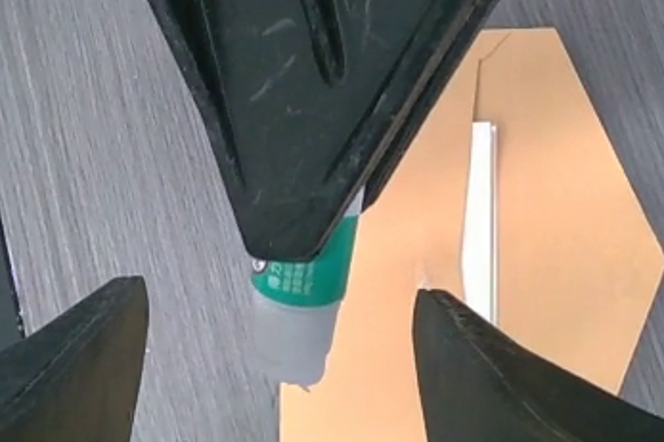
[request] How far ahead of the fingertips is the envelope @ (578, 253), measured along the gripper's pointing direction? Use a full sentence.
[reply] The forward distance from the fingertips along the gripper's pointing direction to the envelope @ (578, 253) is 11.6 centimetres.
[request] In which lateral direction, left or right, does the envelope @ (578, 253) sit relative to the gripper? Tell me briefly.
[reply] Measured against the claw, the envelope @ (578, 253) lies right.
